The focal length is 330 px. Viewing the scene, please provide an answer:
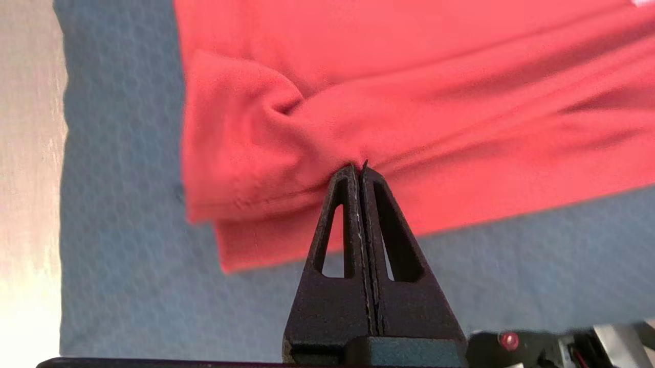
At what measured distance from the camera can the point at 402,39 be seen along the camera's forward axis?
140 millimetres

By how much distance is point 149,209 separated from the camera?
14.3cm

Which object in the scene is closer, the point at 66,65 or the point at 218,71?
the point at 218,71

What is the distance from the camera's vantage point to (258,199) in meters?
0.125

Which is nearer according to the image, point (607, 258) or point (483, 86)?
point (483, 86)

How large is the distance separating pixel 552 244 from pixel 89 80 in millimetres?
234

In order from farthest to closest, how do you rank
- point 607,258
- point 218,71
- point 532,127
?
point 607,258
point 532,127
point 218,71

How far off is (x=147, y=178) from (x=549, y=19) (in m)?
0.190

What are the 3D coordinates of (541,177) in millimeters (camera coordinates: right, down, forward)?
(95, -5, 146)

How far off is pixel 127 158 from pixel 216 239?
0.180 feet

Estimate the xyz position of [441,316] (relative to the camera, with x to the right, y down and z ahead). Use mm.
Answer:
(26, 29, 74)

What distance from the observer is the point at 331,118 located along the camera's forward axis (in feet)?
0.403

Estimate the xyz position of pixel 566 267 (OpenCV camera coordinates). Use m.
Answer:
(0.127, 0.042, 0.173)

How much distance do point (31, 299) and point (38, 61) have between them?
12.0 centimetres

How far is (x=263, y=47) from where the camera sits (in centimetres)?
13.1

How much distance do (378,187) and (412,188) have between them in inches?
1.22

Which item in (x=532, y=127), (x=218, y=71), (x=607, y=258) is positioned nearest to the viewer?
(x=218, y=71)

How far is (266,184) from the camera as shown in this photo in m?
0.123

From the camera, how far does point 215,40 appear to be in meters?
0.128

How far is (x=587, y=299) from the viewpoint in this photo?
185 mm

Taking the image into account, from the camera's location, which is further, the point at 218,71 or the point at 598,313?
the point at 598,313

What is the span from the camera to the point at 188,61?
125 mm

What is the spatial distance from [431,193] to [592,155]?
0.078 m
